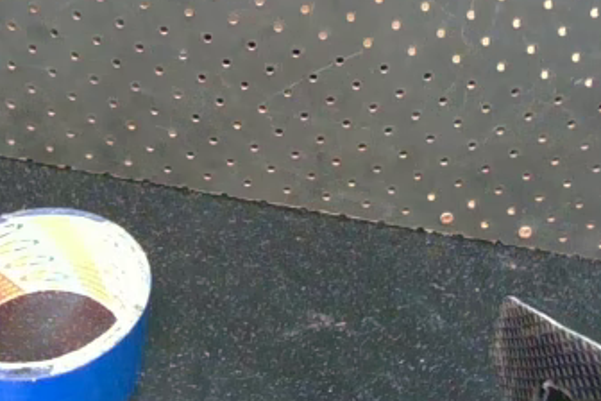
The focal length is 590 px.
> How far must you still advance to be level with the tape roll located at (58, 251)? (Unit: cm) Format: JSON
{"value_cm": 14.0}
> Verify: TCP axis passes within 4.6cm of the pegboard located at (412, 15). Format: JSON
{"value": false}
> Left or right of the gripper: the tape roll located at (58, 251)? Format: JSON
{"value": "left"}
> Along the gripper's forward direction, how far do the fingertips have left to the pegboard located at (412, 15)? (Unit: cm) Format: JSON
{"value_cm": 23.7}
